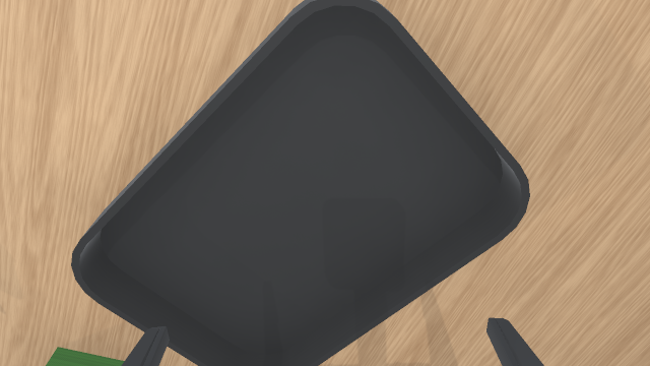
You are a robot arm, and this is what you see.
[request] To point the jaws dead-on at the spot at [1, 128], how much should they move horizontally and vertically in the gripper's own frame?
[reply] left by 15.2 centimetres and up by 0.8 centimetres
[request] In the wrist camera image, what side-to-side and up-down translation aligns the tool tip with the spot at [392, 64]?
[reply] right by 3.1 centimetres and up by 3.8 centimetres
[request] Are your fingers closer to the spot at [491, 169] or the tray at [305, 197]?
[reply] the tray
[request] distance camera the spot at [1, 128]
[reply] 21.3 centimetres
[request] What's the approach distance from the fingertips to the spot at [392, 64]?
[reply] 12.0 centimetres
